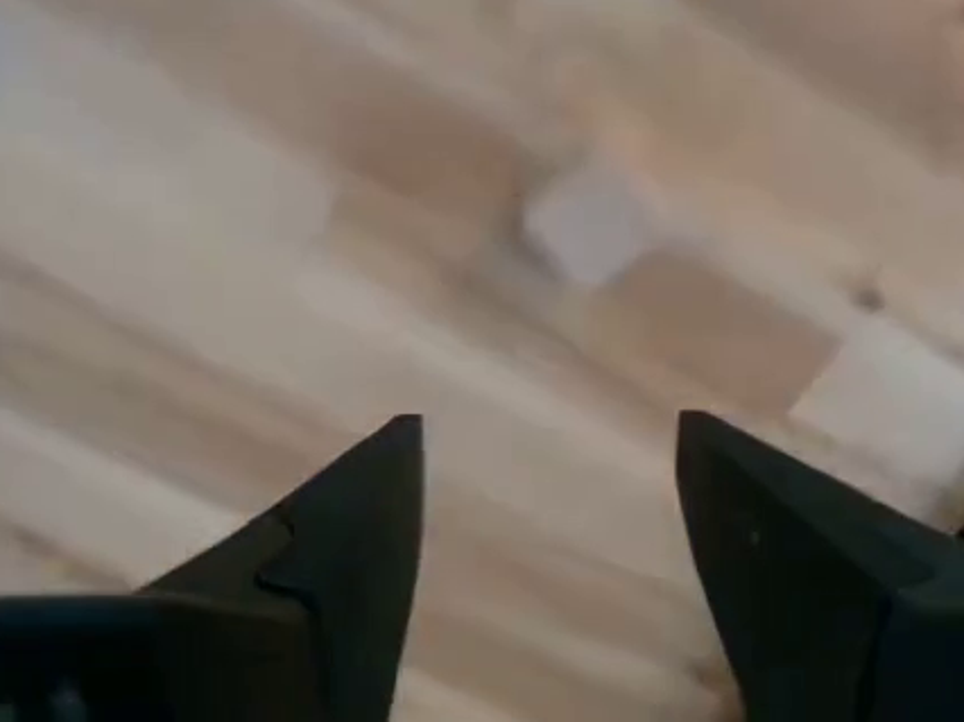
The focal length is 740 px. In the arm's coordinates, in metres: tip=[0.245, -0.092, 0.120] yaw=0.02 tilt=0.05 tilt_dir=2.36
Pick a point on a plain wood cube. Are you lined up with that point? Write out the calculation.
Plain wood cube: pixel (587, 220)
Spot straight below the gripper: (538, 244)
Offset right in the picture ≈ 0.015 m
Offset up in the picture ≈ 0.008 m
Picture right, in the arm's axes = (cos(yaw), sin(yaw)) = (cos(0.02), sin(0.02)) = (1.000, 0.020)
Picture up, in the arm's axes = (-sin(yaw), cos(yaw)) = (-0.020, 1.000)
Move = offset right * picture right + offset up * picture up = 0.015 * (1.000, 0.020) + 0.008 * (-0.020, 1.000) = (0.015, 0.008) m
Goal = tip + move = (0.245, -0.092) + (0.015, 0.008) = (0.260, -0.084) m
Distance to move = sqrt(0.015^2 + 0.008^2) = 0.017 m
Lined up (within 0.02 m)? 0.017 < 0.02, so yes
